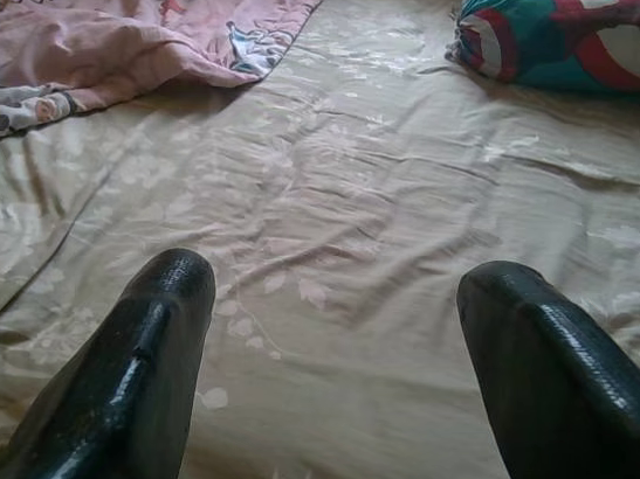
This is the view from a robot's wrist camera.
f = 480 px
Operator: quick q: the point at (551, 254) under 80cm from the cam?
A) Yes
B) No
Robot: A
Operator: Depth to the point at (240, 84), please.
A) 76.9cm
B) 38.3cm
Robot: A
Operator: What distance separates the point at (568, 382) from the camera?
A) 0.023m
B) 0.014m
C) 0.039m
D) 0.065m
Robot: D
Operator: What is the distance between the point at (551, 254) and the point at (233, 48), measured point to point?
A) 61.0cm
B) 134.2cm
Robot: A
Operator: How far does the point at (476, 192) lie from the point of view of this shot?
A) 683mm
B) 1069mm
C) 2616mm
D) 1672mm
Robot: A
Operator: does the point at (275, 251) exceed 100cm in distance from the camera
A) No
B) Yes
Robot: A
